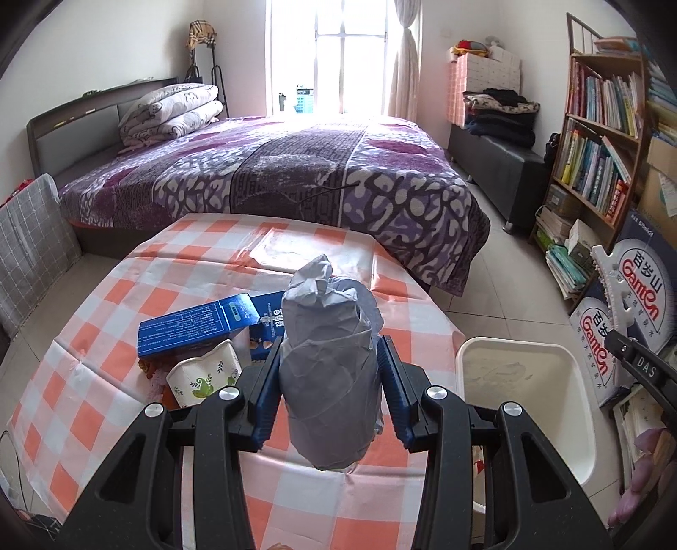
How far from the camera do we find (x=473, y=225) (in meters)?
0.517

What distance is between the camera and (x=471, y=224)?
51.1 centimetres

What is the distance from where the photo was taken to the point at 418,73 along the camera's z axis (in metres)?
1.652

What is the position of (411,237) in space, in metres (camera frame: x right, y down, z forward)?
(0.154, -0.085, 0.501)

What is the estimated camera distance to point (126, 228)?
0.673 m

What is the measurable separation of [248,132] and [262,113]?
160.8 cm

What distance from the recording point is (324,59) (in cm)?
180.6

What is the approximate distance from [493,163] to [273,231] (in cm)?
129.8

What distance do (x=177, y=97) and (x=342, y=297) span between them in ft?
6.222

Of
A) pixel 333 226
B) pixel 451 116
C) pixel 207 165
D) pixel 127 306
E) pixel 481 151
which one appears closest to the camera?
pixel 127 306

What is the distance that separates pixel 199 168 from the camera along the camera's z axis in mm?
589

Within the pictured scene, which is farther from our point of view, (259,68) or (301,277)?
(259,68)

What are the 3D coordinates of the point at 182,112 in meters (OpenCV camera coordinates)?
(-0.996, -1.107, 1.238)

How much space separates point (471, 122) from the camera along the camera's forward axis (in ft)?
4.351

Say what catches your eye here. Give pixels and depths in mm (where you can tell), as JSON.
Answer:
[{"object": "checked table", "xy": [106, 339]}, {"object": "crumpled paper wad", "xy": [330, 360], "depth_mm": 85}]

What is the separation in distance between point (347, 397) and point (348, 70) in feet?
8.866

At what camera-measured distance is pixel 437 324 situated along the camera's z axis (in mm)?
323

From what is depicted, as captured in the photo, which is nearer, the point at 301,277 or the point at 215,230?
the point at 301,277
